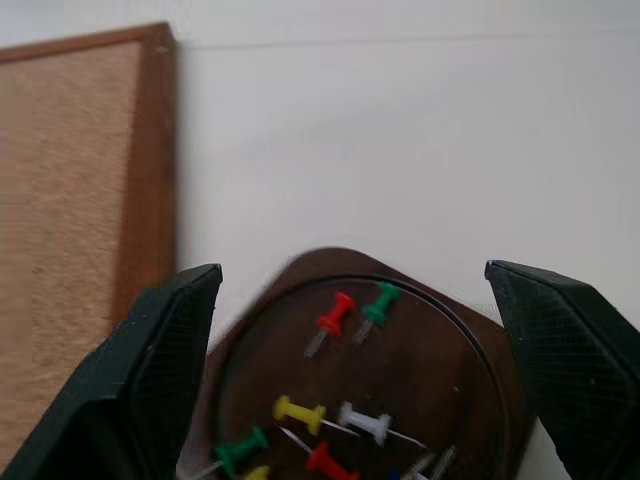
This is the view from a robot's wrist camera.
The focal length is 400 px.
1. At which pixel can you see a dark brown tray, and how far away, in cm? Don't guess: give 'can't see it' if it isn't shown.
(450, 370), 12.2 cm
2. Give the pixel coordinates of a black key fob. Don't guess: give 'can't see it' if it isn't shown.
can't see it
3. What's the length of the vector from point (290, 285) to point (67, 174) (cm)?
I get 12.8 cm.
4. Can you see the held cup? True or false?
False
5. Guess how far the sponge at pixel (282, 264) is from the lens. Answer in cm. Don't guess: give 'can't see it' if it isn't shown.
can't see it
